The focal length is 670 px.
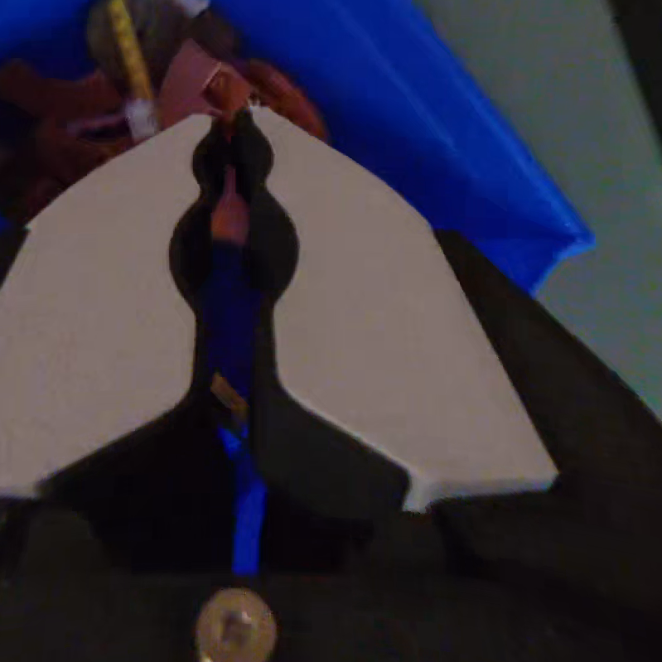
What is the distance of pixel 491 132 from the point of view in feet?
0.777

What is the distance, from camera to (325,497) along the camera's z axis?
0.077 m

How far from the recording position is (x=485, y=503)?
0.070m

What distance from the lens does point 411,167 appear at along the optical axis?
28.4 centimetres

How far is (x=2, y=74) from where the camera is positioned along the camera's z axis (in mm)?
237

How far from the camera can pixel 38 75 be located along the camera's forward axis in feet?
0.799
